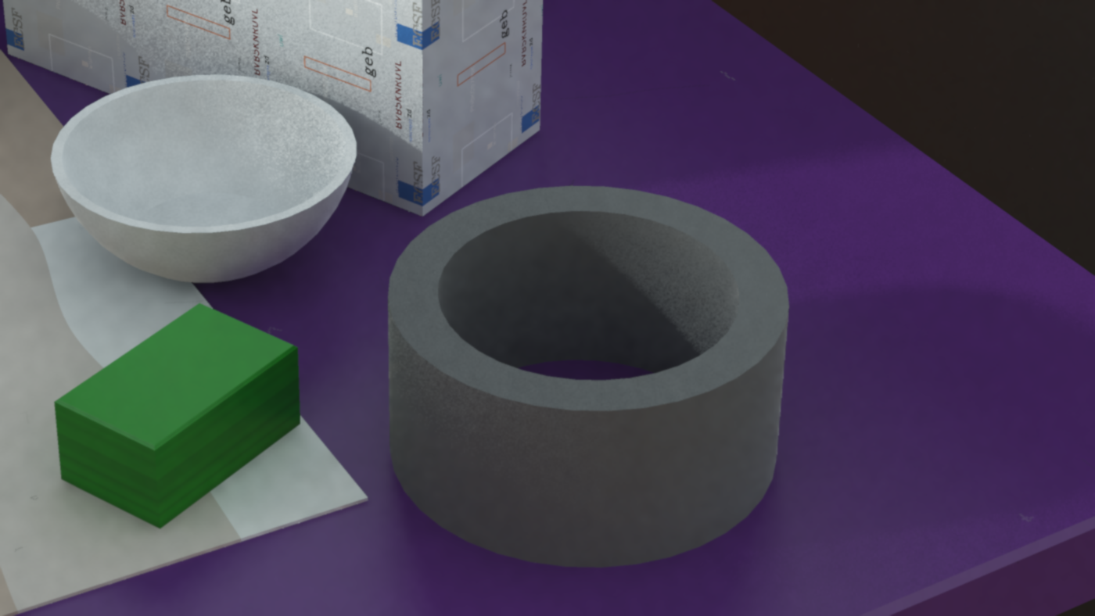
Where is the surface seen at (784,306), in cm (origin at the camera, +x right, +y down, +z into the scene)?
(5.9, 0.0, 72.9)

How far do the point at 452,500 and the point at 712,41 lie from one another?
266 mm

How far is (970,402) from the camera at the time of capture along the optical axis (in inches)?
30.67

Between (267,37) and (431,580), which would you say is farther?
(267,37)

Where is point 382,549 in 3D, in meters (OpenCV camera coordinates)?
(-0.041, 0.060, 0.722)

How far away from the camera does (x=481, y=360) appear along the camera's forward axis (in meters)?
0.707

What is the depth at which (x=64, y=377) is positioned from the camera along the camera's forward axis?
30.61 inches

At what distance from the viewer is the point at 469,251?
753 millimetres

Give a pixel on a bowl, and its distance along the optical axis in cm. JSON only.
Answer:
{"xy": [204, 173], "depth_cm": 85.0}

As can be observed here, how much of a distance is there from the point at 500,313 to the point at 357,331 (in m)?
0.048

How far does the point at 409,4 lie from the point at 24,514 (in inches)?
7.24

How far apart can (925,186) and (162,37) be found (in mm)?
233

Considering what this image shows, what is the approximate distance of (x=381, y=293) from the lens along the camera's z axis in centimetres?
81.6

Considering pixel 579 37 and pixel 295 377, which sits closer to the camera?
pixel 295 377

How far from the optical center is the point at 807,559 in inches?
28.46

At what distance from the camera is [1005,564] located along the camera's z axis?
72.5 centimetres

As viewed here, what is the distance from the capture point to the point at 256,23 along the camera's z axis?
850 mm

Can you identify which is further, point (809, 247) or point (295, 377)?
point (809, 247)
